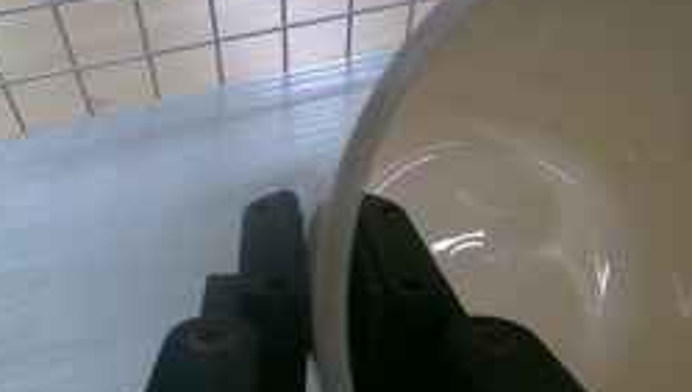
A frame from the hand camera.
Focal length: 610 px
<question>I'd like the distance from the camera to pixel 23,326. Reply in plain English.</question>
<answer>Pixel 23,326 is at a depth of 15.9 centimeters.</answer>
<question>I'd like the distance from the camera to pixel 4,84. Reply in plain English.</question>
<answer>Pixel 4,84 is at a depth of 19.7 centimeters.</answer>
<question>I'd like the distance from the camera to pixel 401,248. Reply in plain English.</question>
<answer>Pixel 401,248 is at a depth of 9.0 centimeters.</answer>
